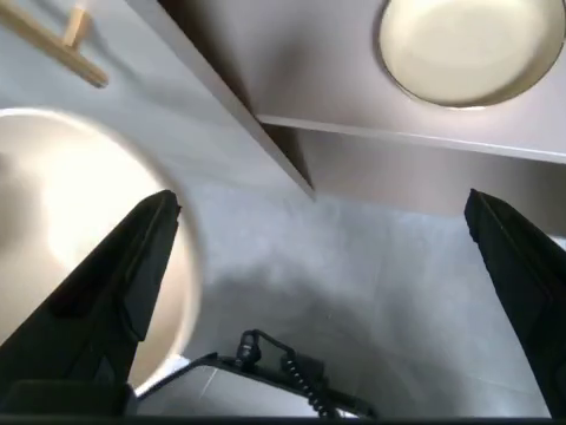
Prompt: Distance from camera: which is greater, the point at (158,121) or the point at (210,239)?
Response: The point at (210,239).

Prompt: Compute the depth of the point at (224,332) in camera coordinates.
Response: 0.759 m.

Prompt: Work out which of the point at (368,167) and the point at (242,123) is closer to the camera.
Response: The point at (242,123).

